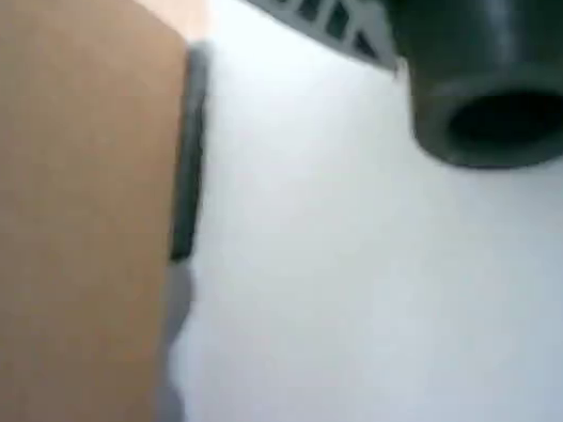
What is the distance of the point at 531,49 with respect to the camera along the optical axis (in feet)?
0.215

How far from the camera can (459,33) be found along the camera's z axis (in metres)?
0.068

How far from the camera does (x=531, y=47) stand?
0.066m

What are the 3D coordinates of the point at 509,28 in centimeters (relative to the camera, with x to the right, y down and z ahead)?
(3.1, -2.5, 6.6)

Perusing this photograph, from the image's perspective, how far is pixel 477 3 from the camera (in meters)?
0.068

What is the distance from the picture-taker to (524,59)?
2.57 inches

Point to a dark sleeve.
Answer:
(505, 82)

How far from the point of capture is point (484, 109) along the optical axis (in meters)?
0.084

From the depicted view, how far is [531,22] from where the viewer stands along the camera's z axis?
66mm

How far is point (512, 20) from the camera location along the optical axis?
0.066 meters

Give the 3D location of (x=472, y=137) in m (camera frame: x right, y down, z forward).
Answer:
(0.033, -0.013, 0.083)
